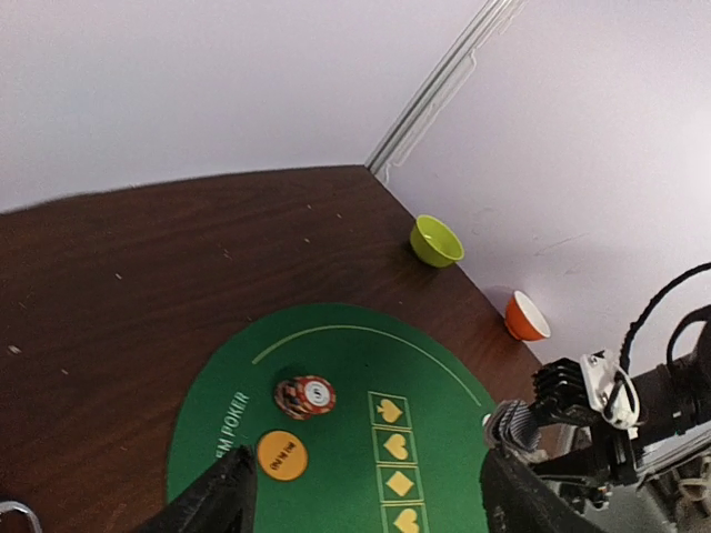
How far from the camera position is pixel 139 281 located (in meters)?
0.349

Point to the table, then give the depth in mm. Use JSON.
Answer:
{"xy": [133, 267], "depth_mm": 353}

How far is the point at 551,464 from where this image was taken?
23.3 cm

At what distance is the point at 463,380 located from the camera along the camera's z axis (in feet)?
1.764

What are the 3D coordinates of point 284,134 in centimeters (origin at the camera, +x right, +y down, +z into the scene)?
(-13.6, -23.6, 58.5)

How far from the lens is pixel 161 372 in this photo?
305mm

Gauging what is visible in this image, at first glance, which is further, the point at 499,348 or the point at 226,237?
the point at 499,348

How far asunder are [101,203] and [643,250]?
0.893 meters

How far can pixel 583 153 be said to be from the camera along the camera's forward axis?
0.619m

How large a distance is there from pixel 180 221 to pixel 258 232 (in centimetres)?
11.1

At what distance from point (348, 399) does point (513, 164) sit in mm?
578

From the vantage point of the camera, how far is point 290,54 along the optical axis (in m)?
0.452

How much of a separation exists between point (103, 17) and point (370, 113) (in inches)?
21.43

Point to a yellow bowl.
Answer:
(436, 240)

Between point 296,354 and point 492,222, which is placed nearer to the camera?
point 296,354

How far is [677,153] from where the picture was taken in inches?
19.96

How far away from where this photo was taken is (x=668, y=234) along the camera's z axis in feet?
1.817

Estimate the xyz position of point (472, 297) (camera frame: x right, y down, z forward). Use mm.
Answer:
(210, 42, 720)

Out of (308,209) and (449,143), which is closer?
(308,209)
